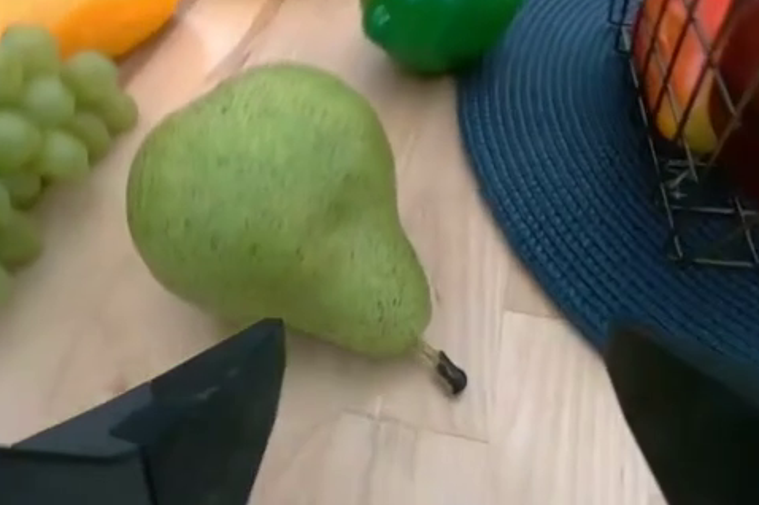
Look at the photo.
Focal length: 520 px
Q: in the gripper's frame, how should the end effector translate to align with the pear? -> Left 1.6 in, then up 0.5 in.
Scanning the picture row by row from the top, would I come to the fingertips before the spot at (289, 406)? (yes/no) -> Yes.
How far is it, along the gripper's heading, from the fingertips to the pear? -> 0.9 in.
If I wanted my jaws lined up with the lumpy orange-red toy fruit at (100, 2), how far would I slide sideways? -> Left 5.5 in.
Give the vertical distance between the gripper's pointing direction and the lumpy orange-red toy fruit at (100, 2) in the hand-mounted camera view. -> Up 3.1 in.
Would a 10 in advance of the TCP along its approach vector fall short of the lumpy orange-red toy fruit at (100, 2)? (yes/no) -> No.
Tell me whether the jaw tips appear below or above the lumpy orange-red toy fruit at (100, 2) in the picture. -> Below.
